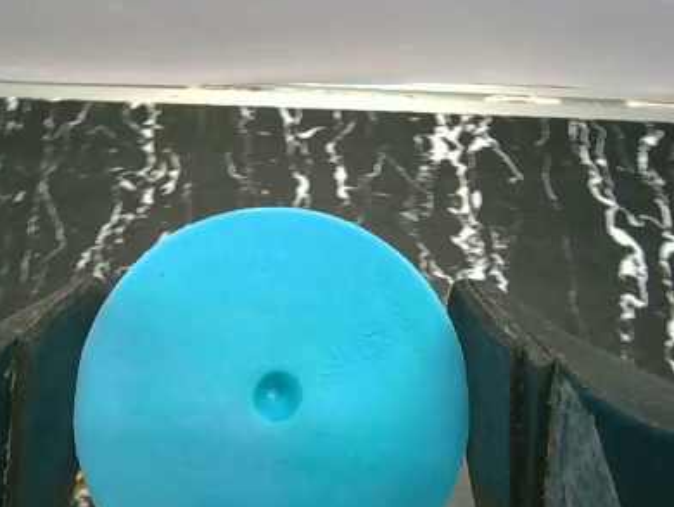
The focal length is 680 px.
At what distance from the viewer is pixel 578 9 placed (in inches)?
20.98

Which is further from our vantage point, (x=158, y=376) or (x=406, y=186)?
(x=406, y=186)

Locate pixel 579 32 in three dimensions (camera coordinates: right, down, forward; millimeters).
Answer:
(202, -184, 559)

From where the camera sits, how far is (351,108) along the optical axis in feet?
1.92

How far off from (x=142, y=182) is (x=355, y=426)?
44.6 centimetres

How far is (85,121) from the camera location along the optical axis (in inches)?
21.61

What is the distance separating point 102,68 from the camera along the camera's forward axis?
56.1 cm

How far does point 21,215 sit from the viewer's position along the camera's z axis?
51.6 cm

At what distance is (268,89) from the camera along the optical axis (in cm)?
58.3

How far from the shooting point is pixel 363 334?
136mm

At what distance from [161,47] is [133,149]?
0.09 m

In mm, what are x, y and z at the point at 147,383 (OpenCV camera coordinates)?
(-36, 24, 128)

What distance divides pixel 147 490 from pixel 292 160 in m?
0.46

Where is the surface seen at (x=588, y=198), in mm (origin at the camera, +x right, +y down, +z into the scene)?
(216, -48, 589)

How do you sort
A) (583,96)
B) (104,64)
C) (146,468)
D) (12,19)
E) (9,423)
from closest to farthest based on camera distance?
1. (9,423)
2. (146,468)
3. (12,19)
4. (104,64)
5. (583,96)

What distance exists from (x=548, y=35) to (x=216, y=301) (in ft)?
1.67

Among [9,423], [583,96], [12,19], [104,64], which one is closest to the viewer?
[9,423]

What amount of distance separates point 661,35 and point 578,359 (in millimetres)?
563

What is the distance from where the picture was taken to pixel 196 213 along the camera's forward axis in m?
0.54

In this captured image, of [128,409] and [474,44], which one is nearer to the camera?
[128,409]

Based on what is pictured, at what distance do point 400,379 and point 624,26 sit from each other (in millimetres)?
521

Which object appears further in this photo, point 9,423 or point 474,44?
point 474,44

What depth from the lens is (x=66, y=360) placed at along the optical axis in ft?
0.39
